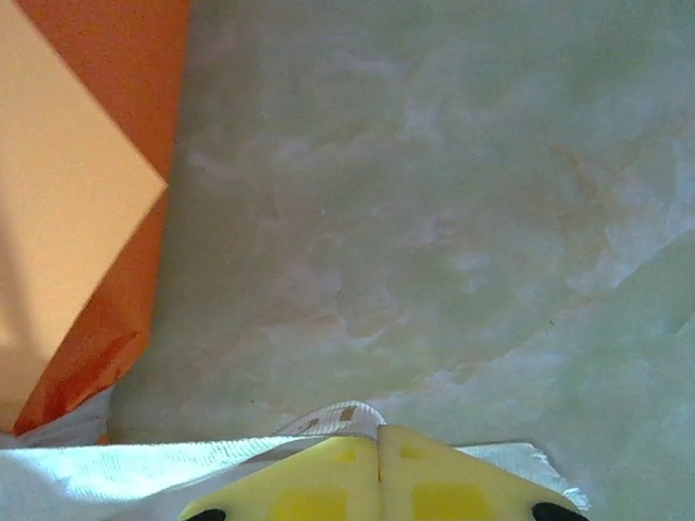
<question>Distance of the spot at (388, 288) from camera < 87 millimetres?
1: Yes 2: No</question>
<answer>2</answer>
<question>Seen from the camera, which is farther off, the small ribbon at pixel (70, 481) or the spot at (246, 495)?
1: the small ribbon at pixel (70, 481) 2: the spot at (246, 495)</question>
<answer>1</answer>
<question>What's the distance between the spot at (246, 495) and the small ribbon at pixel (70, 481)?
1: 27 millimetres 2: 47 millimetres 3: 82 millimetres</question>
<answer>3</answer>
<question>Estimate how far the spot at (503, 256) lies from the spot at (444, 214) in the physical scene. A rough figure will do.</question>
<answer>25 millimetres</answer>
